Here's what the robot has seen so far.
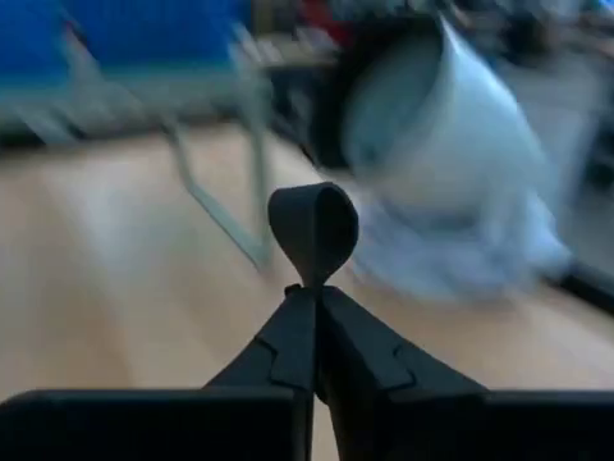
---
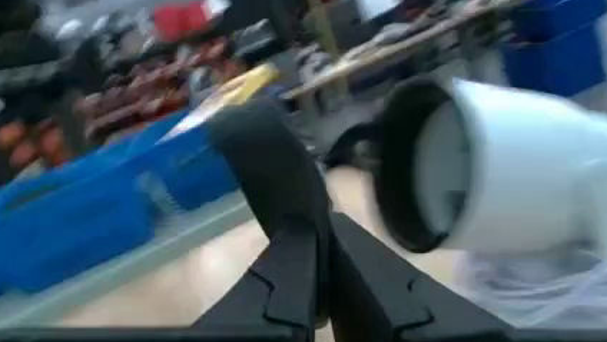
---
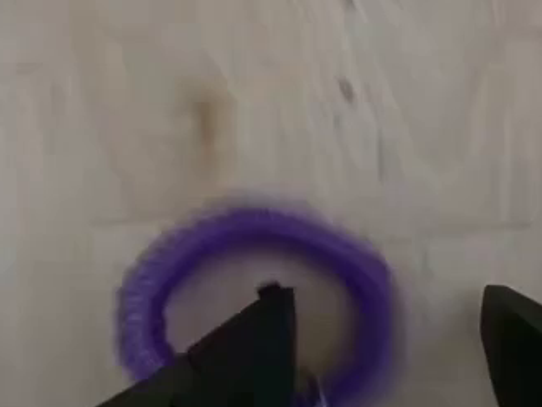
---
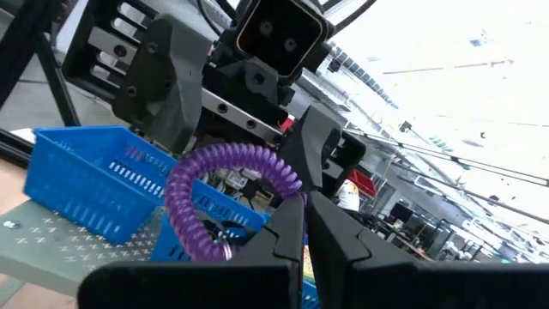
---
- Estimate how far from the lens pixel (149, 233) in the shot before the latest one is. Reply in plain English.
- Somewhere near 11.8 cm.
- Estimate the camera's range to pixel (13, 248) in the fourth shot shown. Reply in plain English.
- Its depth is about 17.9 cm.
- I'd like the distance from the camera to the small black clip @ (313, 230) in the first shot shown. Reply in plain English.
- 11.0 cm.
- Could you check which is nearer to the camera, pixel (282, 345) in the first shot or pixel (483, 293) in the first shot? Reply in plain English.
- It's pixel (282, 345) in the first shot.
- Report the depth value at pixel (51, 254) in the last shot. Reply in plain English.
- About 19.2 cm.
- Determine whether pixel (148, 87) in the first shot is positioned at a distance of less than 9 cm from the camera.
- Nope.
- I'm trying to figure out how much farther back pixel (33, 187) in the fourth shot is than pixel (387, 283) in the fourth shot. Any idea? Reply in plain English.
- Around 17.7 cm, I think.
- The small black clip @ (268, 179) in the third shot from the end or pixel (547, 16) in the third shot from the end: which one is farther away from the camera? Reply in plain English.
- It would be pixel (547, 16) in the third shot from the end.
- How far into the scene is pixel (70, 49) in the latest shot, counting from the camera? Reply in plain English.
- 14.4 cm, roughly.
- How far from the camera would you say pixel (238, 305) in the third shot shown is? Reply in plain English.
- Roughly 11.4 cm.
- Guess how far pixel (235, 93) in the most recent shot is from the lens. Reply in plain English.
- Estimated at 17.4 cm.
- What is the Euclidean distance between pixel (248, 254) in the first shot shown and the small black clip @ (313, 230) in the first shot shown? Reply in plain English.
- About 23.7 cm apart.
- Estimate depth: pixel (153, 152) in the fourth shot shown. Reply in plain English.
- Estimated at 36.0 cm.
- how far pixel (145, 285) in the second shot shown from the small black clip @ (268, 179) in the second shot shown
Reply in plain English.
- About 21.6 cm apart.
